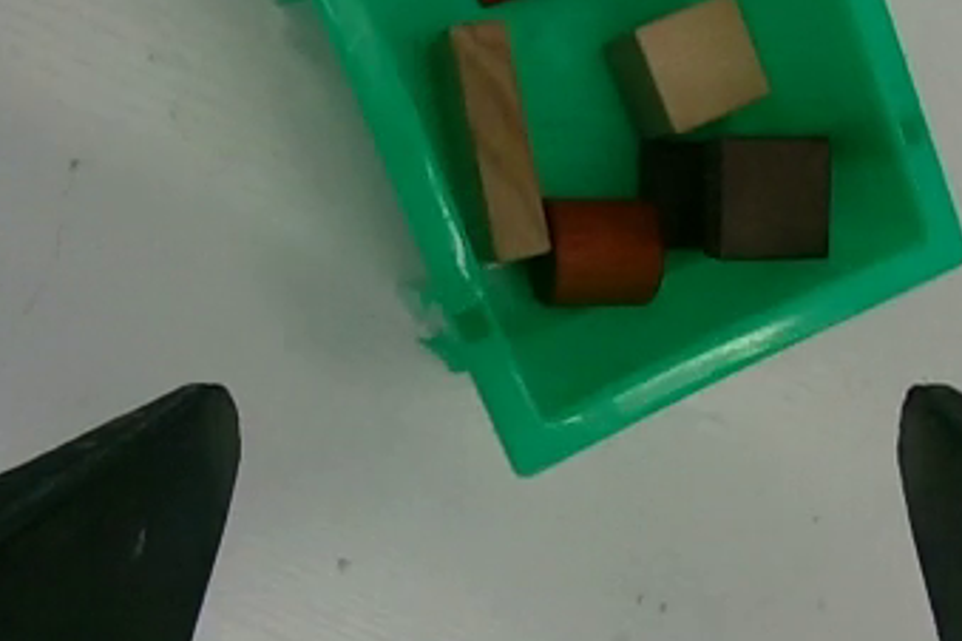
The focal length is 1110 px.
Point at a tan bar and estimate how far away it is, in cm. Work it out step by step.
Pixel: (495, 137)
Endpoints: (475, 24), (524, 260)
Span in pixels = sqrt((524 - 475)^2 + (260 - 24)^2) = 241 px
True span ≈ 6.0 cm
Depth = focal length * true span / span in pixels = 1110 * 6.0 / 241 = 27.6 cm
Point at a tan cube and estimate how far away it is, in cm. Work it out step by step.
Pixel: (688, 60)
Endpoints: (626, 96), (753, 41)
Span in pixels = sqrt((753 - 626)^2 + (96 - 41)^2) = 138 px
True span ≈ 3.8 cm
Depth = focal length * true span / span in pixels = 1110 * 3.8 / 138 = 30.6 cm
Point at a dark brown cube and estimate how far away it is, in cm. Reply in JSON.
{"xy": [770, 197], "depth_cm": 27.2}
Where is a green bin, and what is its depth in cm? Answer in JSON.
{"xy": [858, 46], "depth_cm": 27.0}
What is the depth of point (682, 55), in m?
0.296
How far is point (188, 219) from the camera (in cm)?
28.4
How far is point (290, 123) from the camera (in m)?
0.292
